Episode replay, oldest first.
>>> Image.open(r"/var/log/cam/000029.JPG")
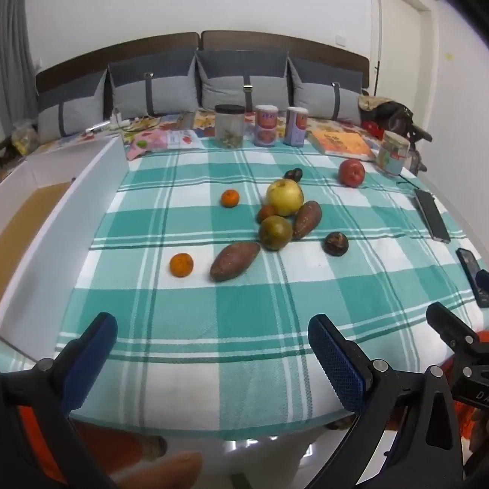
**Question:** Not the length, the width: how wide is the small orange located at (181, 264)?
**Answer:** 3.2 cm

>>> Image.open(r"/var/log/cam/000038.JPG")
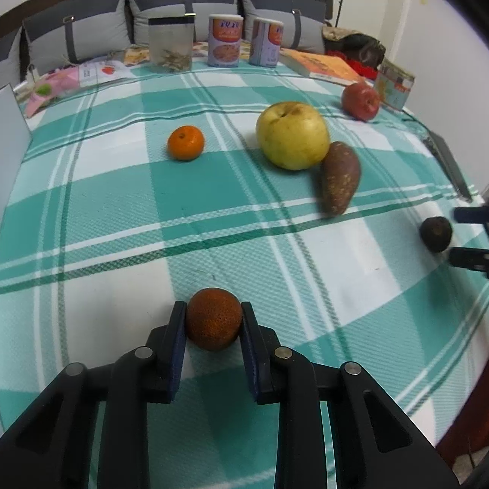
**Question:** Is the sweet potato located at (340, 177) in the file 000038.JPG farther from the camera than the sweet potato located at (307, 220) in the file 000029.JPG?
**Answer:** no

